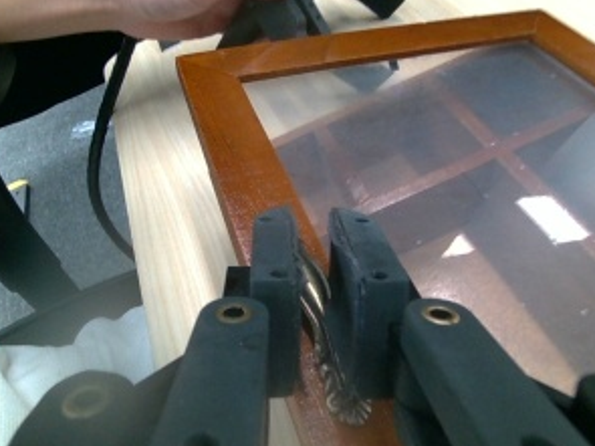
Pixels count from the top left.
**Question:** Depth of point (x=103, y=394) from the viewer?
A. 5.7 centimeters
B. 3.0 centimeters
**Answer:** A.

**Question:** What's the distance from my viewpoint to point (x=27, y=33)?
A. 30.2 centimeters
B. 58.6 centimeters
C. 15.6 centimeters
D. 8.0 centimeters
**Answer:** A.

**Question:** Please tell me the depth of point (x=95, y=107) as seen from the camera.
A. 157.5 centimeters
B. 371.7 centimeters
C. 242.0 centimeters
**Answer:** A.

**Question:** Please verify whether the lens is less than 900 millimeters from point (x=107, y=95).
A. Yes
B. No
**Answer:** A.

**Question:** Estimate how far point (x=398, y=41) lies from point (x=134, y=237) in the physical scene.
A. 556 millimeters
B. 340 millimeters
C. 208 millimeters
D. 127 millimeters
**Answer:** C.

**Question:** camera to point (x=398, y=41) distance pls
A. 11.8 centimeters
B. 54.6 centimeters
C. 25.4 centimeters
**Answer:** C.

